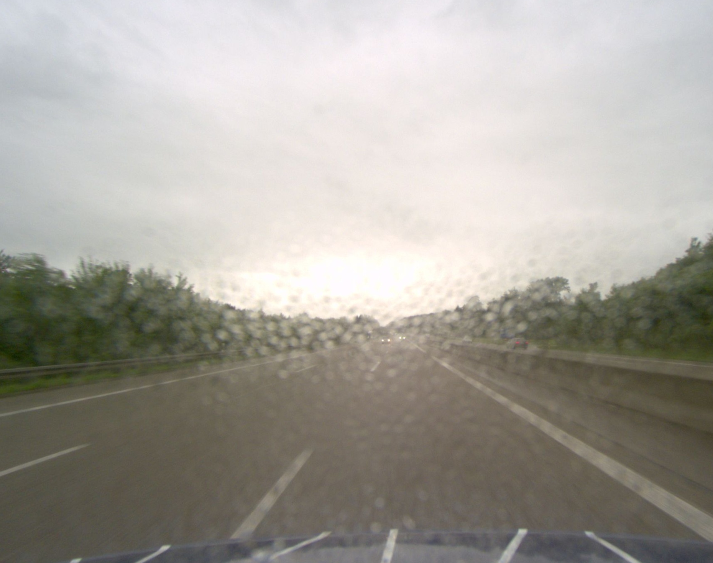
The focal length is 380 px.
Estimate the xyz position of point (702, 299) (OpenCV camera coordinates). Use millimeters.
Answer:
(33706, 1690, 33820)

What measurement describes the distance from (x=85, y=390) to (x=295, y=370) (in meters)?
8.35

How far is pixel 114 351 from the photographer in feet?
72.3

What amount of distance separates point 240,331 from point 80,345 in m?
19.1

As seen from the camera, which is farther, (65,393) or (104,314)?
(104,314)

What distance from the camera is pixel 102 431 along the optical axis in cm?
743

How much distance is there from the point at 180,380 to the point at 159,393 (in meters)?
3.86

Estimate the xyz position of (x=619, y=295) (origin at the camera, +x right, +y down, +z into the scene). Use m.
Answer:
(35.36, 1.79, 47.77)

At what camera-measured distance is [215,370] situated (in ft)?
68.8

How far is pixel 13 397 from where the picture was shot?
40.6 feet

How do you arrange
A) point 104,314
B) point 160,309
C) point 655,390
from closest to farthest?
point 655,390
point 104,314
point 160,309

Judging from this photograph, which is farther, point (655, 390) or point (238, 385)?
point (238, 385)

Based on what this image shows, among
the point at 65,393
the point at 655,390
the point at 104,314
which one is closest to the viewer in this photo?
the point at 655,390

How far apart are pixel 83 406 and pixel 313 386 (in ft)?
20.5

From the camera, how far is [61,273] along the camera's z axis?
66.3 feet

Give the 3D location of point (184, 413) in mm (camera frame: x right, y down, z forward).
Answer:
(-3923, 3101, 8886)

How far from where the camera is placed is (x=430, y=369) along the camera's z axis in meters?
17.4

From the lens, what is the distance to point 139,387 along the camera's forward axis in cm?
1429

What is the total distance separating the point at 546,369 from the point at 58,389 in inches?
651

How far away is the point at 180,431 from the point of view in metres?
7.16

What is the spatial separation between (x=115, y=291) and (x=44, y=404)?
1603 centimetres

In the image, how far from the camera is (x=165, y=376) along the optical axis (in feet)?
58.9

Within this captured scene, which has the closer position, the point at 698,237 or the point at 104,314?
the point at 104,314
